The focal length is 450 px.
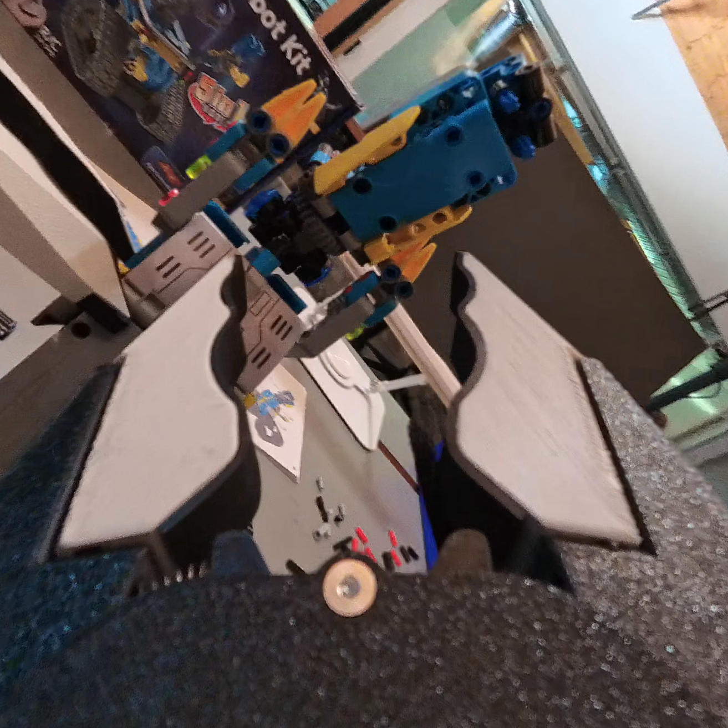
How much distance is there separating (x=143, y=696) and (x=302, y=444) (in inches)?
15.65

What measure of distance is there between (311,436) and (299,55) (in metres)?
0.366

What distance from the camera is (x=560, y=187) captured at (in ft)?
1.676

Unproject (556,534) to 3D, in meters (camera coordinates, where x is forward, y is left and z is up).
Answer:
(0.065, -0.026, -0.023)

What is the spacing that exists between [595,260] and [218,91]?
45.9 centimetres

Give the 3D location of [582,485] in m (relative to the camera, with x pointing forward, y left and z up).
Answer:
(0.071, -0.032, -0.018)

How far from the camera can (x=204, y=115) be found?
1.343ft

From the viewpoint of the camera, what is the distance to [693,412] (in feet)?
15.510

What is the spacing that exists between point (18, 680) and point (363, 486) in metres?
0.467

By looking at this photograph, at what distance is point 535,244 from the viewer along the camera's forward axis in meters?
0.512

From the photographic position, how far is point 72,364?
5.29 inches

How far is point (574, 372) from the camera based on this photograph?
0.292 ft

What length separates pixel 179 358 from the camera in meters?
0.091

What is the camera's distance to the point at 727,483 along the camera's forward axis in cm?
492.6

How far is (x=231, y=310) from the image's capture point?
0.336 feet

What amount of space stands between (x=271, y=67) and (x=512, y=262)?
32.8cm

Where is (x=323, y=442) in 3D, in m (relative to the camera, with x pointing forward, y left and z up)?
(0.481, 0.043, -0.078)

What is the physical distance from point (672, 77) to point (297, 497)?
4355mm
